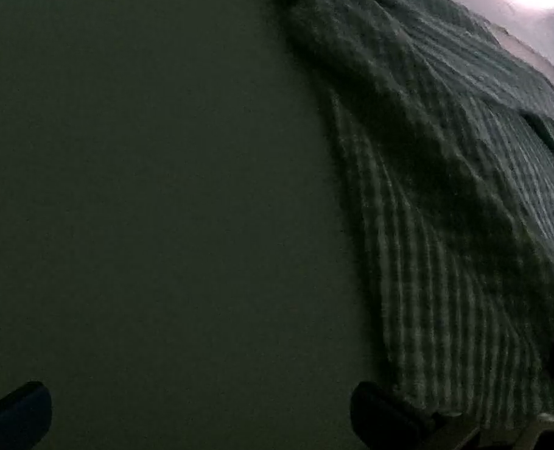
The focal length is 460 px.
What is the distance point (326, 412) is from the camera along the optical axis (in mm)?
206

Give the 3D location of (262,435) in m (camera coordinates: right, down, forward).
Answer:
(-0.005, 0.093, 0.187)

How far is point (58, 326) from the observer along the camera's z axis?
0.580 ft

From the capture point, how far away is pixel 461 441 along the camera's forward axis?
82mm

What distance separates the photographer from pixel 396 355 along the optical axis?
0.783 feet

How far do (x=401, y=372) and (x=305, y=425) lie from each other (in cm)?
6.6

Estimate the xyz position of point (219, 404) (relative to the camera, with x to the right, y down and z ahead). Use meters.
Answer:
(-0.024, 0.079, 0.188)

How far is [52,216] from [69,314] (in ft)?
0.173

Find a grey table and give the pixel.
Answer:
[56,153]

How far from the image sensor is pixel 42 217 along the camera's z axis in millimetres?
201

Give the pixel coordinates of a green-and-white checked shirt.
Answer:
(463, 176)

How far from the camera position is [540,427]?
0.275 feet

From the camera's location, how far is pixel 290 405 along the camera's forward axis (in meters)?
0.200

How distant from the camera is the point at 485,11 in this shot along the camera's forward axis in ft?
2.335
